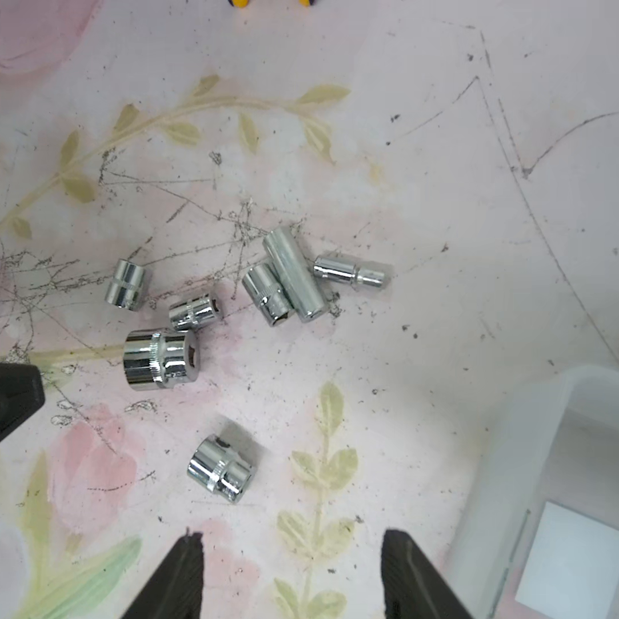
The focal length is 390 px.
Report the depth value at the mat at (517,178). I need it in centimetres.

19.4 centimetres.

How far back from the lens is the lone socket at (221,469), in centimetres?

19.5 centimetres.

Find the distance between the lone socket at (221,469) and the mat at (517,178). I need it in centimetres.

20.3 centimetres.

